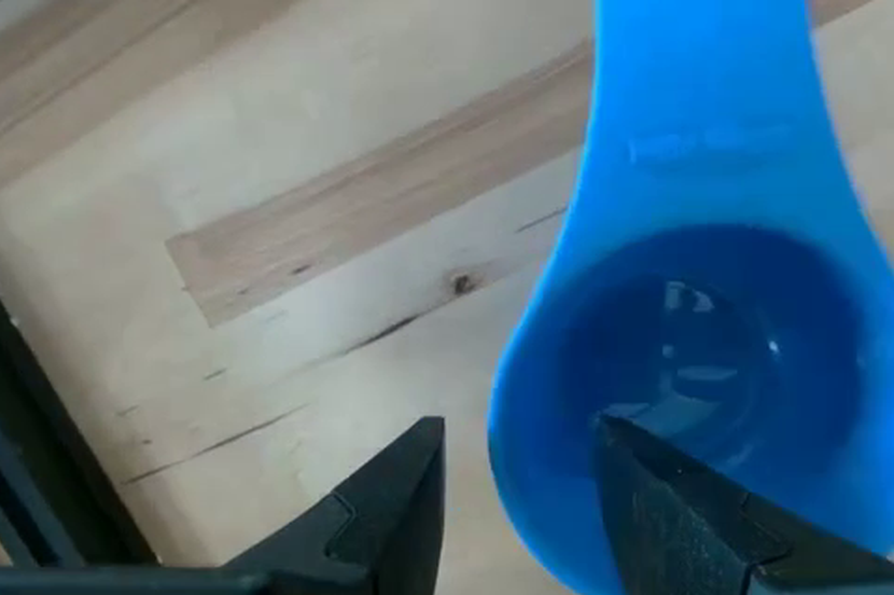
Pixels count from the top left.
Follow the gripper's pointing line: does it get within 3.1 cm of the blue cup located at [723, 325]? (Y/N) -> N
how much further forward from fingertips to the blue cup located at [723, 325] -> The blue cup located at [723, 325] is 2.9 cm ahead.
